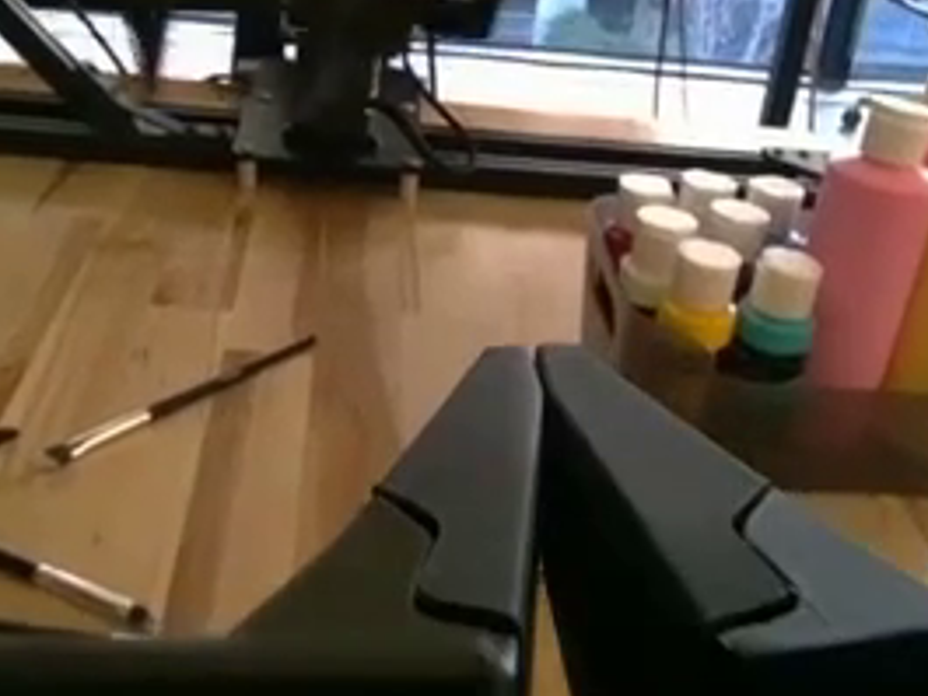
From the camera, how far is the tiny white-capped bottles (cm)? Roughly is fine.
49 cm
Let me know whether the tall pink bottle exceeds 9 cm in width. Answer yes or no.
no
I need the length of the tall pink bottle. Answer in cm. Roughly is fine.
13 cm
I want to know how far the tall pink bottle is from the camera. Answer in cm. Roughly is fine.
49 cm
